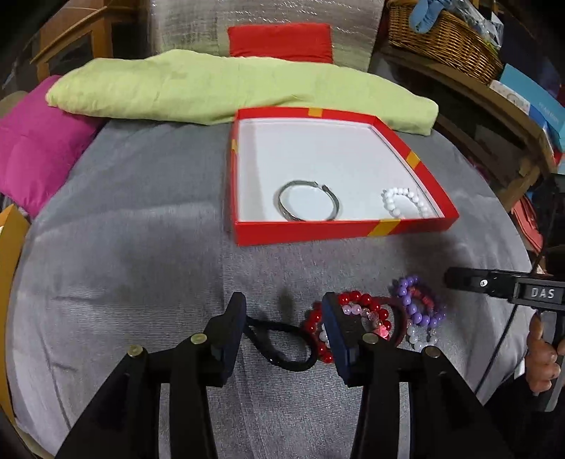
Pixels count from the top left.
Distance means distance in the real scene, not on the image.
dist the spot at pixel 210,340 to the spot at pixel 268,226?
11.0 cm
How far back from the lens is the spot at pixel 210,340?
7.5 cm
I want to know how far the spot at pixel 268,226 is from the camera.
17.1 cm
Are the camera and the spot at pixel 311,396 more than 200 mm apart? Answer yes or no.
no
